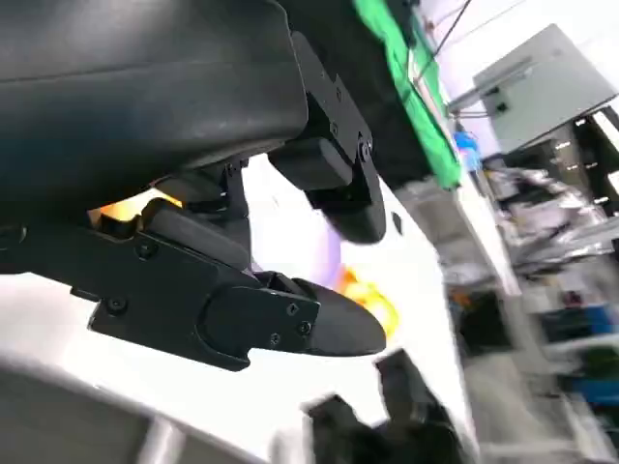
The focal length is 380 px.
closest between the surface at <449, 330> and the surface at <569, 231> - The surface at <449, 330>.
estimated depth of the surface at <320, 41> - 87 centimetres.
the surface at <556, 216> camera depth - 195 centimetres.
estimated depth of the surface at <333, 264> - 43 centimetres.
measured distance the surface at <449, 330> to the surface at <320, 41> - 70 centimetres.
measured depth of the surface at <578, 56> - 119 centimetres.
